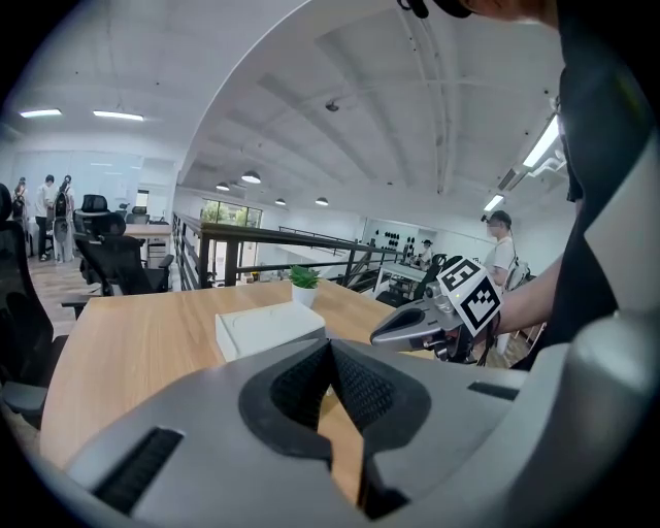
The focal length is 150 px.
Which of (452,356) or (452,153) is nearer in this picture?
(452,356)

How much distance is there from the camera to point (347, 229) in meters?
6.03

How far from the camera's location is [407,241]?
541.8 cm

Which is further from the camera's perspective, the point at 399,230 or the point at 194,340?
the point at 399,230

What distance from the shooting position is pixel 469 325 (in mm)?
146

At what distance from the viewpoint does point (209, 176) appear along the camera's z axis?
4.37 metres

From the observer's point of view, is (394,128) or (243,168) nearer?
(394,128)

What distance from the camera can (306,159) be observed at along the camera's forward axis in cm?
418.8

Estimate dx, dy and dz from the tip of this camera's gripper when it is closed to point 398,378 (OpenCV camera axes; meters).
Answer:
(0.024, -0.002, -0.051)

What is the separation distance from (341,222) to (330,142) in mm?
3043

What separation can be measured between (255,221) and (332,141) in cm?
416.3

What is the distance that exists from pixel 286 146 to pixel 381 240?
179.83 inches

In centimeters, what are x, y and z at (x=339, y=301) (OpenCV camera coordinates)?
(5.3, 17.7, 76.5)

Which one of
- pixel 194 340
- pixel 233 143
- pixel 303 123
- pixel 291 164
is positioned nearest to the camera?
pixel 194 340

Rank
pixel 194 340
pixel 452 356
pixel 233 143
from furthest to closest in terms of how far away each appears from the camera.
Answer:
pixel 233 143, pixel 194 340, pixel 452 356

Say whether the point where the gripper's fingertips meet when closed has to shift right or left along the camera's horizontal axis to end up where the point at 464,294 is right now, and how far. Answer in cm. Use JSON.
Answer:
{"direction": "right", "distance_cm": 15.4}

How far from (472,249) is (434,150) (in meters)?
3.60

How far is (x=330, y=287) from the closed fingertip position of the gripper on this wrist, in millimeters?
846

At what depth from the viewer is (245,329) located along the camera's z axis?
1.031ft

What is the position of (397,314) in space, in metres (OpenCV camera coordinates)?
(0.117, 0.082, 0.249)

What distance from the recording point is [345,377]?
0.09 meters

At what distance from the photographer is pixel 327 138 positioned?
10.770 feet

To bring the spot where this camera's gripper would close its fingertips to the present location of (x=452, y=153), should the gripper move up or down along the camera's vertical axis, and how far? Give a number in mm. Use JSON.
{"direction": "up", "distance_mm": 2460}

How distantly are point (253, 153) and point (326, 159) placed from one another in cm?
226.7

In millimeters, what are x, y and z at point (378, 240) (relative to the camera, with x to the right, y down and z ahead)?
(1956, -1010, 5920)

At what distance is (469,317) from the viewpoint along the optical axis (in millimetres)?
147

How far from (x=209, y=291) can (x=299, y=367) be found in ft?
2.22
